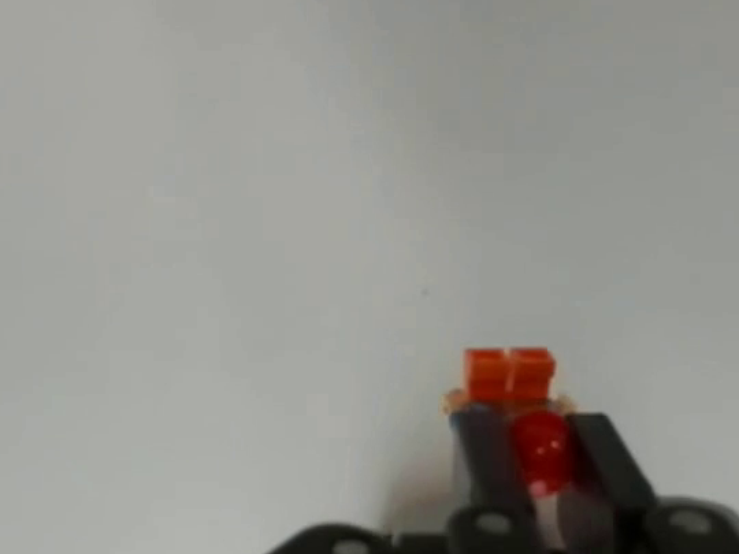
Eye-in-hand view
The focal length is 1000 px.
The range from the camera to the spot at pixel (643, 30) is 22 cm.
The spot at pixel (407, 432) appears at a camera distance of 24 cm.
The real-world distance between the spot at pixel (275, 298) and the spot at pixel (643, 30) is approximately 10 cm.
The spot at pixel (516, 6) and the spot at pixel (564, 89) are 2 cm apart.
